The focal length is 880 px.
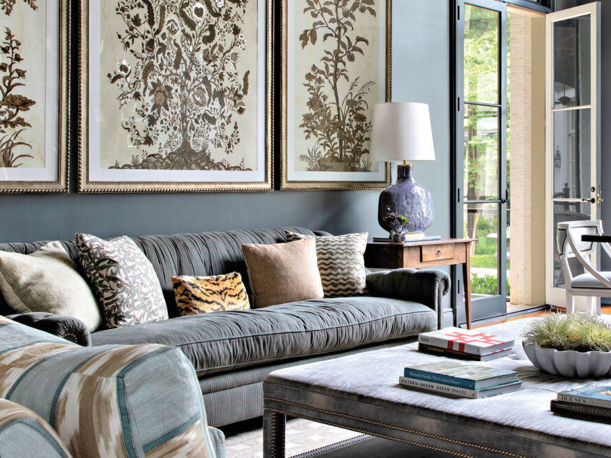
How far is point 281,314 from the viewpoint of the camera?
3.87m

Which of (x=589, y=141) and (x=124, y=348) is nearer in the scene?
(x=124, y=348)

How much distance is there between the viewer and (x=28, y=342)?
50.9 inches

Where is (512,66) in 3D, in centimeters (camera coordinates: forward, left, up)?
(705, -171, 135)

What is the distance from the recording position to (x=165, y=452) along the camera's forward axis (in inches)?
41.6

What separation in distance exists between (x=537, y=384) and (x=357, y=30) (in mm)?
3278

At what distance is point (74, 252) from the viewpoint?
3812 mm

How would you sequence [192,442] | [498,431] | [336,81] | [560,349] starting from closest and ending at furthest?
[192,442] < [498,431] < [560,349] < [336,81]

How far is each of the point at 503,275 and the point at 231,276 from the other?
117 inches

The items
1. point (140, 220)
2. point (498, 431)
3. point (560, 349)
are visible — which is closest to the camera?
point (498, 431)

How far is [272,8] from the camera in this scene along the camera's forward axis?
15.9 feet

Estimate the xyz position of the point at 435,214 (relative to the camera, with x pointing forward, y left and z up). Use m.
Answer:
(5.97, -0.90, 0.10)

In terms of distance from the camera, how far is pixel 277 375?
274 centimetres

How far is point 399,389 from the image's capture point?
251cm

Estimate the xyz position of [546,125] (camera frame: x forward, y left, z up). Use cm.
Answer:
(688, -194, 84)

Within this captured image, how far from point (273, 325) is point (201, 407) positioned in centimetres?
263

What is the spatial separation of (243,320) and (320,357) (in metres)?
0.43

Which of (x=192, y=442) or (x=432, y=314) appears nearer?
(x=192, y=442)

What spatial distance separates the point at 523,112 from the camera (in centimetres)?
707

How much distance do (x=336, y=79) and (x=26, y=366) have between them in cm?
419

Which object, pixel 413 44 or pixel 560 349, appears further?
pixel 413 44

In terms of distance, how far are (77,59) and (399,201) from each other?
2028 millimetres

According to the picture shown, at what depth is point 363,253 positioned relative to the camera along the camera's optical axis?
4.83m
